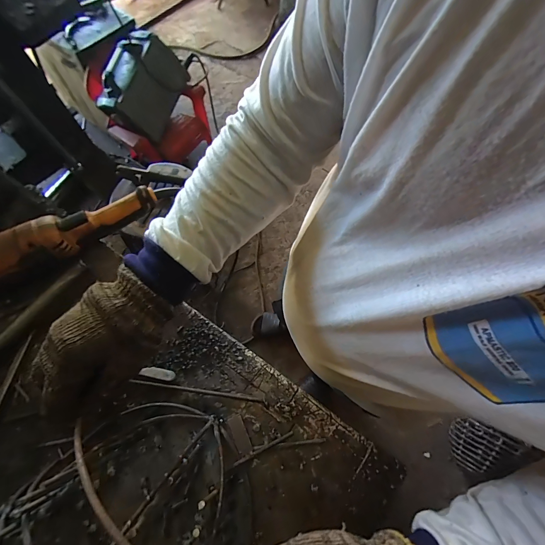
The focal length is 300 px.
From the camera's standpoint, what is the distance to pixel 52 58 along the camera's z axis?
1.22 m

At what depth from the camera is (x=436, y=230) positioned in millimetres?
197

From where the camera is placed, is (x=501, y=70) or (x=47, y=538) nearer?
(x=501, y=70)

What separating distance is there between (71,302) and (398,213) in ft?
1.41

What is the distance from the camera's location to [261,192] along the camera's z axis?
12.42 inches

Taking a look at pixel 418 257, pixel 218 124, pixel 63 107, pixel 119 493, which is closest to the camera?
pixel 418 257

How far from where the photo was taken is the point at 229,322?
1321 mm

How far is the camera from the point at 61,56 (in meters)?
1.22

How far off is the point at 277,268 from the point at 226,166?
3.708 feet

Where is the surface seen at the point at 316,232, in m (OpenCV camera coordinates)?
(0.045, -0.042, 0.307)

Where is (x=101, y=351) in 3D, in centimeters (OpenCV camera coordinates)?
(-15.2, 7.1, 26.5)

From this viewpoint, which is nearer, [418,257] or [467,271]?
[467,271]

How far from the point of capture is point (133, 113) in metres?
1.30

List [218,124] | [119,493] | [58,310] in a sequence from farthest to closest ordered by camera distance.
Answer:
[218,124], [58,310], [119,493]

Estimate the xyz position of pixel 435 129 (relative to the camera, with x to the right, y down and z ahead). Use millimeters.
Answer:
(89, -78, 163)

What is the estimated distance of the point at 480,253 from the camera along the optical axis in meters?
0.17

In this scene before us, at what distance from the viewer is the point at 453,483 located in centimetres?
112.4

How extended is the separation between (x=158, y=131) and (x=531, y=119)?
155.7 cm

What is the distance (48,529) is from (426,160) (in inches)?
20.05

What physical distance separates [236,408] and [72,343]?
195 mm

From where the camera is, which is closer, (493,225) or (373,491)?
(493,225)

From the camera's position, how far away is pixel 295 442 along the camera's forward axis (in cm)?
34.1

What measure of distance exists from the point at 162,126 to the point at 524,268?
5.232 ft
